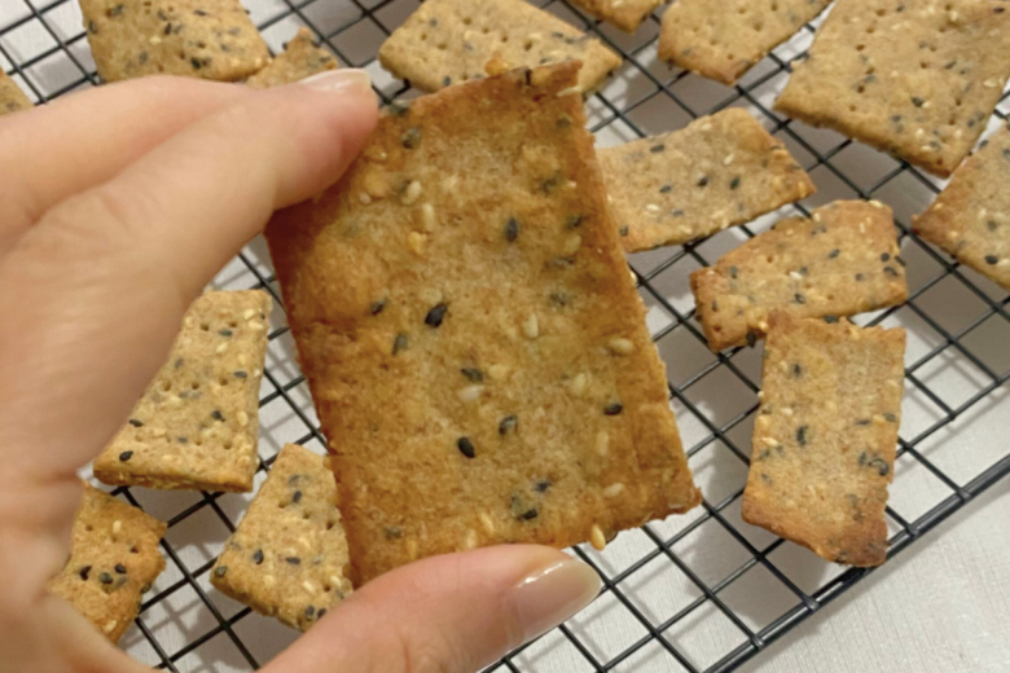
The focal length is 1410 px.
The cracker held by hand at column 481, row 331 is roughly 4.8 centimeters across.
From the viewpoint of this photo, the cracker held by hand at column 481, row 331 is 19.5 centimeters away.
